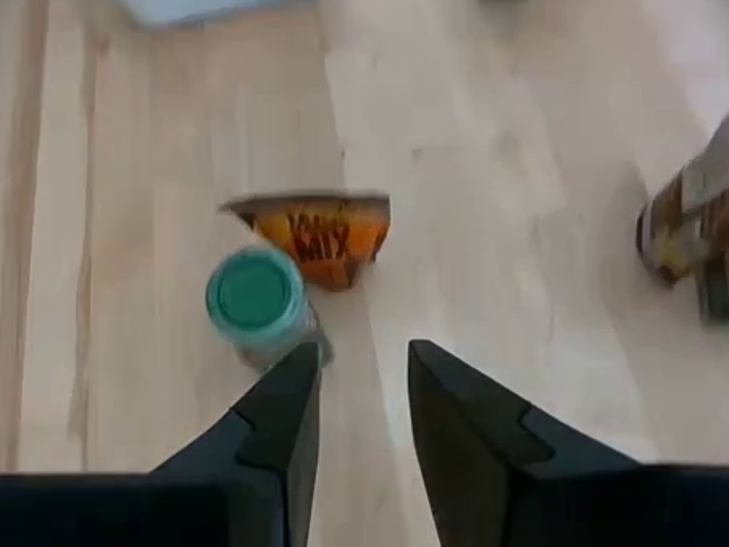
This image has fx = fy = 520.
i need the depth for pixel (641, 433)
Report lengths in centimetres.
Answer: 30.4 cm
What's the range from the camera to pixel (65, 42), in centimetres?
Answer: 42.3 cm
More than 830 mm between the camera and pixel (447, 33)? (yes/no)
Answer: no
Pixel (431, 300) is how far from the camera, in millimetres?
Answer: 333 mm
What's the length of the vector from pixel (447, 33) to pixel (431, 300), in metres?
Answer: 0.213 m
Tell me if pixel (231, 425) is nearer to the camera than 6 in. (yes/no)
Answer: yes
